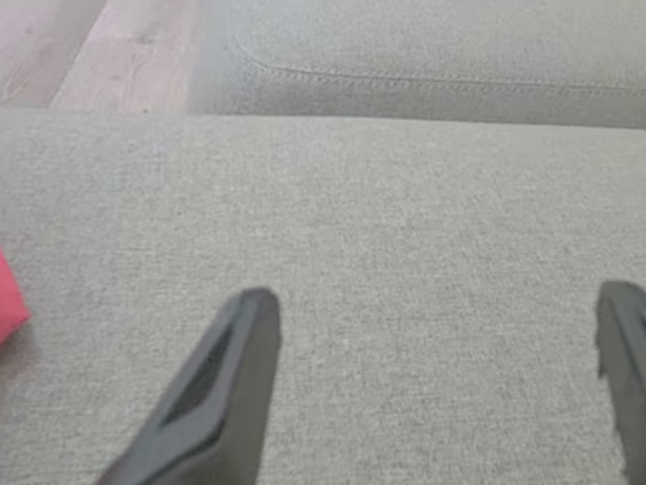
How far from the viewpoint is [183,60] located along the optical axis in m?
1.52

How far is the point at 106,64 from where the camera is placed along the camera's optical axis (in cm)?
147.6

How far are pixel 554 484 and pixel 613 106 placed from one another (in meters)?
0.49

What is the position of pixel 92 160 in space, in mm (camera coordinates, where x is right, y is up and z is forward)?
(-109, 39, 402)

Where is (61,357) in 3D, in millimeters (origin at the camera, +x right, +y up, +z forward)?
(-84, -38, 275)

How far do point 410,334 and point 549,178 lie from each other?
155mm

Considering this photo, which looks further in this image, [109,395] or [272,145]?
[272,145]

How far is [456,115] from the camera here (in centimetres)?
63.6

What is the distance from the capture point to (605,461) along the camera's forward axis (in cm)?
23.9

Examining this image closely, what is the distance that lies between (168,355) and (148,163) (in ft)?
0.49

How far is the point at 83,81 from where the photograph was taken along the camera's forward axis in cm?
140.5

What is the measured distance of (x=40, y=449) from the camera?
9.53 inches

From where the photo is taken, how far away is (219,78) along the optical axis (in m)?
0.67

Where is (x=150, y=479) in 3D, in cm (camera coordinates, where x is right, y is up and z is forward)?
(-1.6, -2.2, 7.8)

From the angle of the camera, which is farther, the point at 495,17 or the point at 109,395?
the point at 495,17

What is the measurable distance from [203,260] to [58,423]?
9.1 cm

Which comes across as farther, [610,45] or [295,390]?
[610,45]

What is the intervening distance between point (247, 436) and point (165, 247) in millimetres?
248

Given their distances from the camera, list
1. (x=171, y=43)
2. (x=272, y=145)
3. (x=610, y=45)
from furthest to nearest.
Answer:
(x=171, y=43), (x=610, y=45), (x=272, y=145)

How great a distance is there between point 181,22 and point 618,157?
4.587ft

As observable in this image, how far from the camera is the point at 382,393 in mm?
261

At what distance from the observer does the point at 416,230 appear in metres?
0.34

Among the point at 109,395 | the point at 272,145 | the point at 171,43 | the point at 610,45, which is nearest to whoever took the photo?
the point at 109,395
